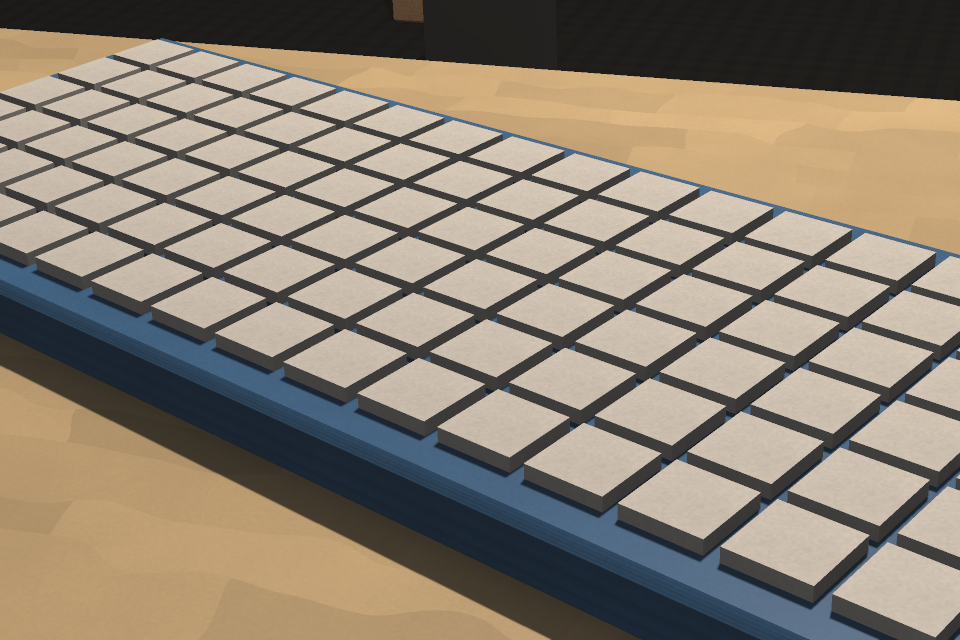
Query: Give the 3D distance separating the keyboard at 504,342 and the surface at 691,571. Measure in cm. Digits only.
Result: 7.4
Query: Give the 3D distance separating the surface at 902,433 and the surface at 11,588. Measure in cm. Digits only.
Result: 14.9
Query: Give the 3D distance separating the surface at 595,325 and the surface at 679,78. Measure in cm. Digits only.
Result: 199.8
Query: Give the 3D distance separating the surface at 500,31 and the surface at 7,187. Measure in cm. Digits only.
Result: 150.0
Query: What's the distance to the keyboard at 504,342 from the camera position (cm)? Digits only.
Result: 30.9
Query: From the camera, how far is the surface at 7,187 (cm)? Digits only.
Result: 38.5
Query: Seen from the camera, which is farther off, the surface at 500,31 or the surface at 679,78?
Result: surface at 679,78
